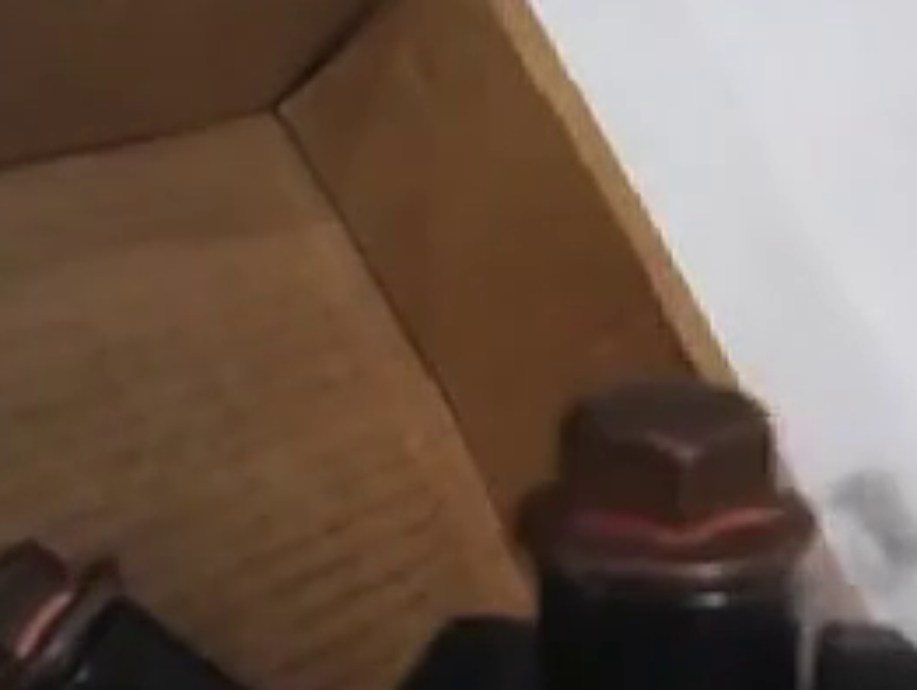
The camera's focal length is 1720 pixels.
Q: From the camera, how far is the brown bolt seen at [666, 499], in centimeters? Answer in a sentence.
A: Looking through the camera, the brown bolt seen at [666, 499] is about 10.5 cm away.
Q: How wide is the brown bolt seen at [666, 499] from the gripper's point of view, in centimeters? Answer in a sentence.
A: Side to side, the width of the brown bolt seen at [666, 499] is about 1.5 cm.
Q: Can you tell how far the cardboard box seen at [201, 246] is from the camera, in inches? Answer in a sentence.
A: Relative to the camera, the cardboard box seen at [201, 246] sits at a depth of 8.8 in.
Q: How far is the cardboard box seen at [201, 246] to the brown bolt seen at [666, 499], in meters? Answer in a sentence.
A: Measured in 3D, the distance from the cardboard box seen at [201, 246] to the brown bolt seen at [666, 499] is 0.134 m.
